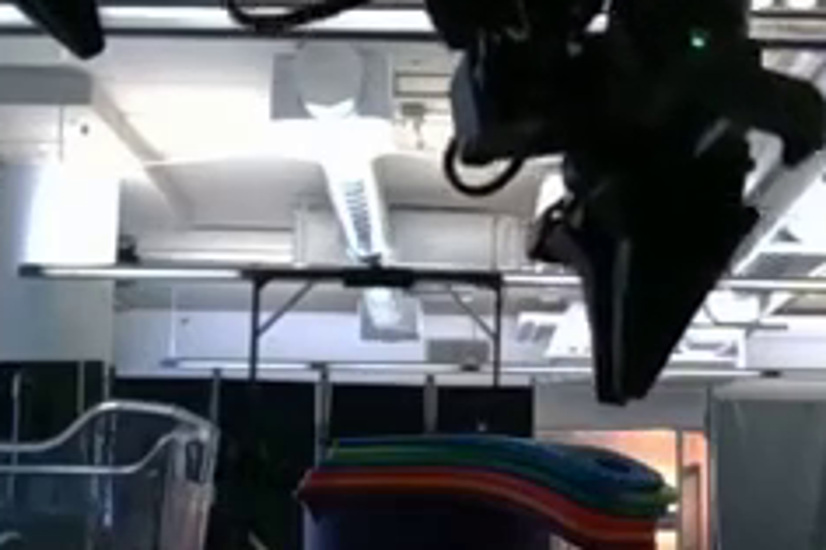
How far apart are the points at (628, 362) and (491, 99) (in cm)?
10.9
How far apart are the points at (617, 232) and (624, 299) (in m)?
0.03
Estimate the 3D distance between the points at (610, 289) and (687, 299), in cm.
4.2
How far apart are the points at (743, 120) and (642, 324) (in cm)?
8.9
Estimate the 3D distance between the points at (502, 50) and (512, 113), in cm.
2.3
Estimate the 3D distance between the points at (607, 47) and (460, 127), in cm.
6.4
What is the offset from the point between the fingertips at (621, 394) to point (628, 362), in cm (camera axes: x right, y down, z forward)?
0.1, -1.1, -1.4
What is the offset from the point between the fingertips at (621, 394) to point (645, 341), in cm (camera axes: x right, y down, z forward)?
0.7, -1.9, -1.4
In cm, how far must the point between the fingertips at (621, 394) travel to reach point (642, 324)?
3.0
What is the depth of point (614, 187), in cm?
40.9
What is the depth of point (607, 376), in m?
0.45
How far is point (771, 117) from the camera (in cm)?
36.4
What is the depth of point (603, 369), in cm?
45.1
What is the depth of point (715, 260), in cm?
42.6
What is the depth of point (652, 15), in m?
0.44
